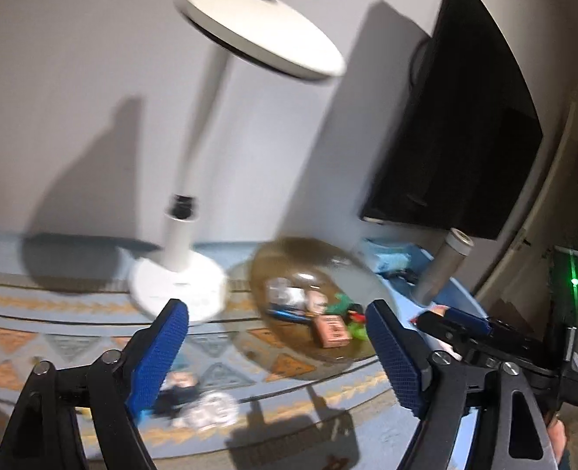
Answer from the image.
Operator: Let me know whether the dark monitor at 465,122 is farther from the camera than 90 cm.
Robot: no
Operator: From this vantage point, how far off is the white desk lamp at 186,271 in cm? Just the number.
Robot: 41.6
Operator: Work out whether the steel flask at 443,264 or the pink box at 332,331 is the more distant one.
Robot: steel flask
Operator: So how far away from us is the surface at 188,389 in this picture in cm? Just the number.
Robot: 27.2
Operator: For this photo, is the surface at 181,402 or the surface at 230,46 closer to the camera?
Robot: surface at 230,46
